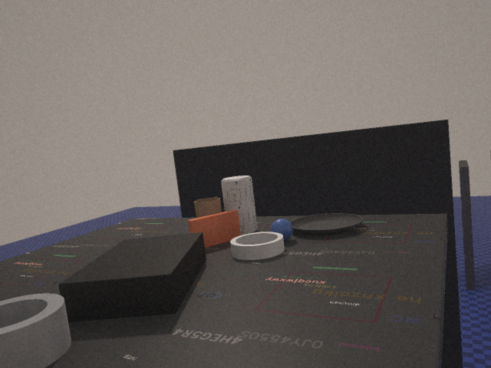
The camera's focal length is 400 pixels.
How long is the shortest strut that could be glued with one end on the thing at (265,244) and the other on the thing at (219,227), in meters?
0.063 m.
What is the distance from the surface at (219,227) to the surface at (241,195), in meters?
0.084 m.
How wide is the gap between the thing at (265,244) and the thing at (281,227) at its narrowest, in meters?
0.005 m.
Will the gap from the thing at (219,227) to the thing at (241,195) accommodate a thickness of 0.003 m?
Yes.
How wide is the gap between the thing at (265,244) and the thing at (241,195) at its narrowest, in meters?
0.083 m.
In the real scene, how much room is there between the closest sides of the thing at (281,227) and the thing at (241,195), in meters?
0.077 m.
